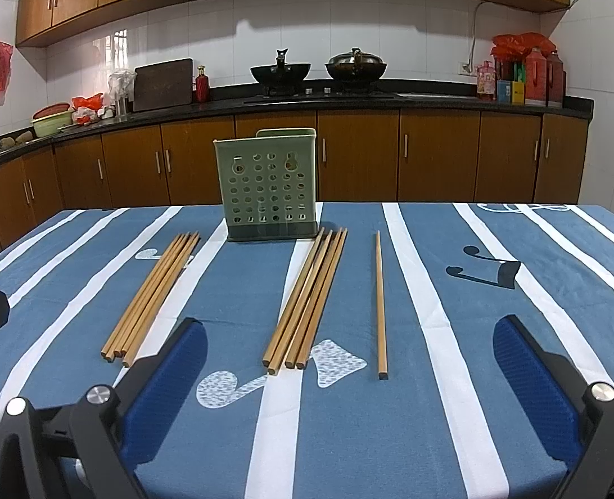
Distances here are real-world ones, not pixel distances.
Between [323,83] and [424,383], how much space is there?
1.93 meters

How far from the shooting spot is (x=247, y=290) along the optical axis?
377mm

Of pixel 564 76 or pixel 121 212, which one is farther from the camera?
pixel 564 76

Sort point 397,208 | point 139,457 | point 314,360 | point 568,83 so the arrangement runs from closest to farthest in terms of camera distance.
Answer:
point 139,457
point 314,360
point 397,208
point 568,83

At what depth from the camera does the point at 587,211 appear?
1.745 feet

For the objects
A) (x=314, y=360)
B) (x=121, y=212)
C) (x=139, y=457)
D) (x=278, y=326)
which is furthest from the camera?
(x=121, y=212)

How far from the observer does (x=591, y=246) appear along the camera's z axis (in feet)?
1.32

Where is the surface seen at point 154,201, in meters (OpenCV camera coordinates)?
(-0.806, -0.236, 1.684)

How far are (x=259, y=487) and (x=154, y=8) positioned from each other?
2.48 m

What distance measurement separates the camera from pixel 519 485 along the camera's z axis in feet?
0.48

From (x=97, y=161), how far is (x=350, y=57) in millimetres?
1453

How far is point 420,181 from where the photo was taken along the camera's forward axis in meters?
1.61

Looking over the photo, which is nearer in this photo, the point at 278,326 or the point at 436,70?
the point at 278,326

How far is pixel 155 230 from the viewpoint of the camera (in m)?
0.54

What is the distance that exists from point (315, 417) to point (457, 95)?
2.23m

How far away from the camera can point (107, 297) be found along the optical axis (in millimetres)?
365

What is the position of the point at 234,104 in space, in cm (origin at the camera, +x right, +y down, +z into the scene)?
(-36.0, -67.7, 152.2)

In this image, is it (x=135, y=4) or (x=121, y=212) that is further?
(x=135, y=4)

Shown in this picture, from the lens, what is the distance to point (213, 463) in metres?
0.19

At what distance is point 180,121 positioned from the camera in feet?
4.93

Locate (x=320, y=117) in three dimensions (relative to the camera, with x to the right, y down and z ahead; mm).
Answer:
(54, -598, 1495)

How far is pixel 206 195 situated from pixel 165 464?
1590 mm

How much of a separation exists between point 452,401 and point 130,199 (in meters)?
1.84
